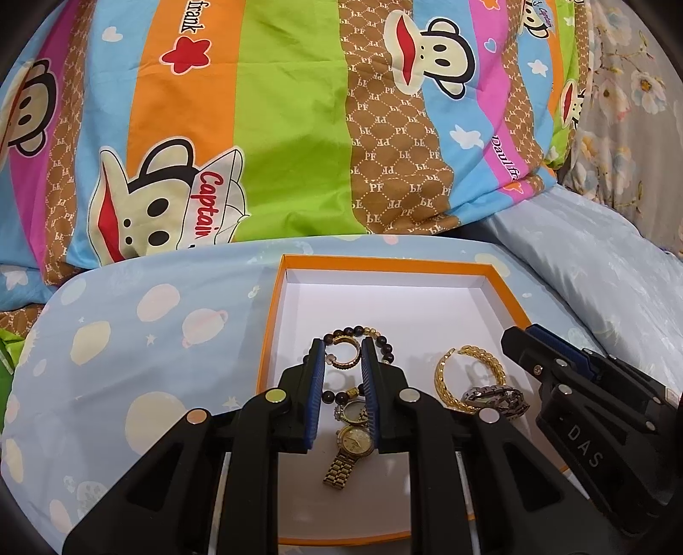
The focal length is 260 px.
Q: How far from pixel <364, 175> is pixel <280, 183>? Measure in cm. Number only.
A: 10.7
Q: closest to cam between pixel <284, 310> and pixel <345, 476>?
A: pixel <345, 476>
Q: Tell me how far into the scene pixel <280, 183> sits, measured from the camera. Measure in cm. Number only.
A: 29.1
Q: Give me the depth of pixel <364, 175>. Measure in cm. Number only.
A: 31.9
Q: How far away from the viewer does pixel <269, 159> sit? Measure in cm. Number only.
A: 27.4
